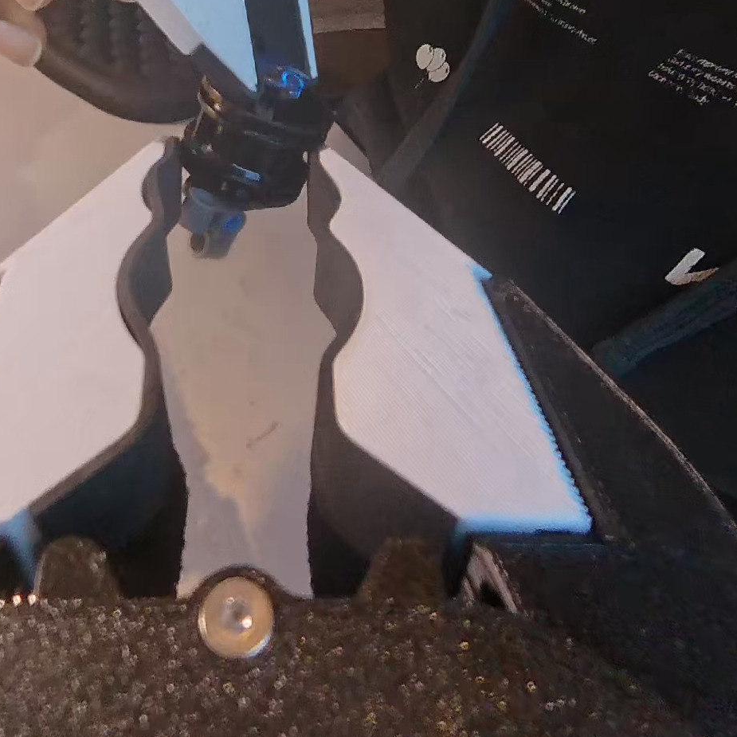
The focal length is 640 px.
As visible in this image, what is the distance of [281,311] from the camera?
271 millimetres

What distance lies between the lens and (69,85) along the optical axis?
300 mm

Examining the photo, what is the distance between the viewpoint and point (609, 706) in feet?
0.192

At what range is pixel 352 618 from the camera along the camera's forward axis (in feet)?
0.194

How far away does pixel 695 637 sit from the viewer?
6.8 cm

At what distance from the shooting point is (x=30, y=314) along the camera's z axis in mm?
82

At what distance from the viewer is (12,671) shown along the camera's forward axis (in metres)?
0.052

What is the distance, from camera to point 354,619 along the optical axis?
0.059m

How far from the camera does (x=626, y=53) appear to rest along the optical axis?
209mm
